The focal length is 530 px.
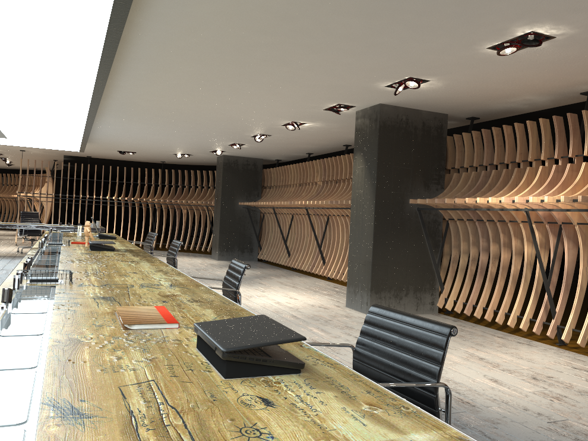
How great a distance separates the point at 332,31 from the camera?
14.3 ft

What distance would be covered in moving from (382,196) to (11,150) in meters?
12.9

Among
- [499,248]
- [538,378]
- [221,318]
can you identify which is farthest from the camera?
[499,248]

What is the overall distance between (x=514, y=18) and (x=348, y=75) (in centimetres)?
206

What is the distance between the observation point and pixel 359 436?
3.73 ft

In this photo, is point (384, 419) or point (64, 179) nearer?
point (384, 419)

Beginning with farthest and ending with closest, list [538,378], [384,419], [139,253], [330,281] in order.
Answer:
[330,281] > [139,253] > [538,378] > [384,419]

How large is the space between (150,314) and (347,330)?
3.93 metres

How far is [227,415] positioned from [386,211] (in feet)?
19.5

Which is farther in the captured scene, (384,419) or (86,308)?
(86,308)

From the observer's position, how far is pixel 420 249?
720cm

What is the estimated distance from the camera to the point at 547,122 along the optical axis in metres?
6.06

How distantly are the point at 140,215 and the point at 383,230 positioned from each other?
88.3 feet

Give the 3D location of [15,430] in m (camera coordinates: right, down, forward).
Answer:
(-0.56, 0.42, 1.07)

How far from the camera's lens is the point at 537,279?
6051 mm

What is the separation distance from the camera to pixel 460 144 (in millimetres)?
7409

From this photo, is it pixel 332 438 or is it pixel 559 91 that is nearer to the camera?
pixel 332 438

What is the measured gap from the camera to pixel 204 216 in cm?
1607

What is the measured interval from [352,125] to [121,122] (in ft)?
13.8

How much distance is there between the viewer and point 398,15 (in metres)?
3.95

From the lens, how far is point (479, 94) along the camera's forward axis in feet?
20.3

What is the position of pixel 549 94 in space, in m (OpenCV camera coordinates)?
(2.91, -1.44, 5.99)

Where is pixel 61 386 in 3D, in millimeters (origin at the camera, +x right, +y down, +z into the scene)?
(-593, 423, 1348)
